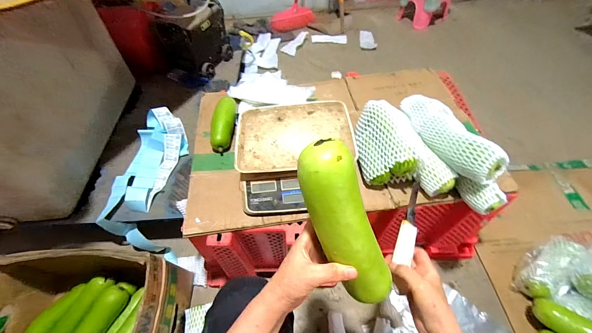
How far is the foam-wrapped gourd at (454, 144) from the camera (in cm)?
59.5
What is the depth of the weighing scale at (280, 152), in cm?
63.7
